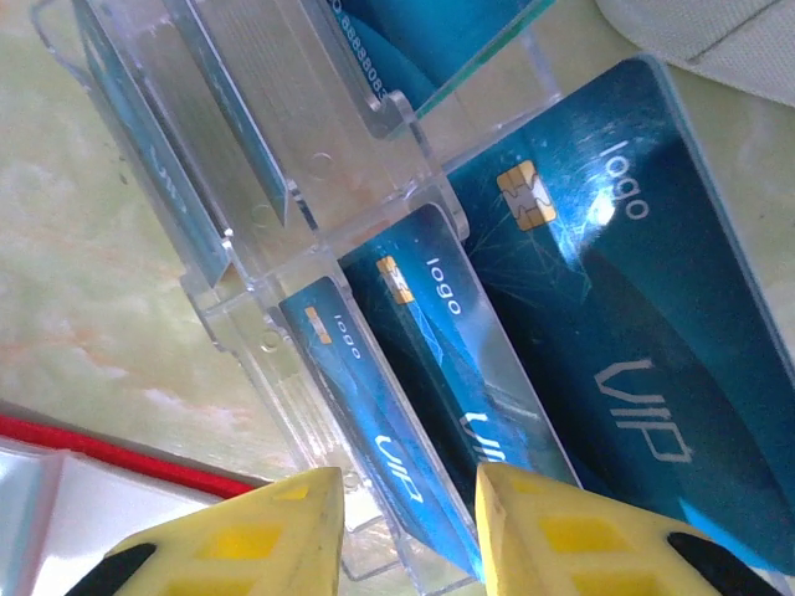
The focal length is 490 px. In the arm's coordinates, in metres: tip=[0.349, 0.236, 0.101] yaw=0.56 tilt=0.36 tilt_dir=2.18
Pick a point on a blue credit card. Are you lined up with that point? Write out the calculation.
Blue credit card: at (417, 292)
Spot straight below the gripper: (411, 449)
Gap right in the image ≈ 0.002 m
Gap up in the image ≈ 0.038 m
Image right, in the arm's axes = (cos(yaw), sin(yaw)) = (cos(0.56), sin(0.56)) = (0.847, 0.531)
Image up, in the arm's axes = (-sin(yaw), cos(yaw)) = (-0.531, 0.847)
Move = gap right · image right + gap up · image up = 0.002 · (0.847, 0.531) + 0.038 · (-0.531, 0.847) = (-0.018, 0.033) m
Target = tip + move = (0.349, 0.236) + (-0.018, 0.033) = (0.331, 0.269) m
Length of the move = √((-0.018)² + 0.033²) = 0.038 m
Lined up (within 0.02 m)? 0.038 ≥ 0.02, so no
